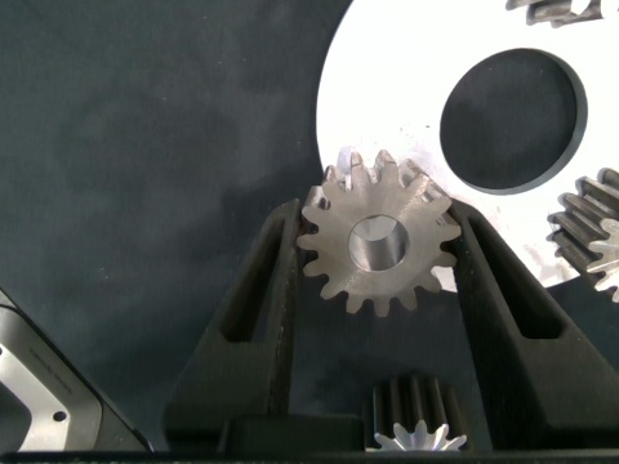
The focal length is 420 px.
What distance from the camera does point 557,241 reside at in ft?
0.49

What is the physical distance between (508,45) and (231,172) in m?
0.11

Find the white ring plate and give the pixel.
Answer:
(365, 89)

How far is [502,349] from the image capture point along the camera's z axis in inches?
3.01

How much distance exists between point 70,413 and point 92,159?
0.668 feet

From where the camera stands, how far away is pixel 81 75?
0.16m

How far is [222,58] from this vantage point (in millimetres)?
149

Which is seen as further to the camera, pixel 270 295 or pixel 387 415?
pixel 387 415

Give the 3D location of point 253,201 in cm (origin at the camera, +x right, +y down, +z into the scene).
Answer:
(-2.2, -1.2, 16.9)

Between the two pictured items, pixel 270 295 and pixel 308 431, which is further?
pixel 270 295

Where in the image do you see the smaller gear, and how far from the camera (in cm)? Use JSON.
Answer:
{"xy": [378, 248], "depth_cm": 11.7}

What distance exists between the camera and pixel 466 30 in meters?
0.13

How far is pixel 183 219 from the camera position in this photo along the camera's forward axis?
175 millimetres

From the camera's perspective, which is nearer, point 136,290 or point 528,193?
point 528,193

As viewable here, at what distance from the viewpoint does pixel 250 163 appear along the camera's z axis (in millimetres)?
162

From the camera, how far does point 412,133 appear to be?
0.477ft

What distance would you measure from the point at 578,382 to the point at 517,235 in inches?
3.90

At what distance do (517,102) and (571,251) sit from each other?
0.181 feet

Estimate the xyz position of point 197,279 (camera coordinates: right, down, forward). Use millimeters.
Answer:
(-48, 21, 186)
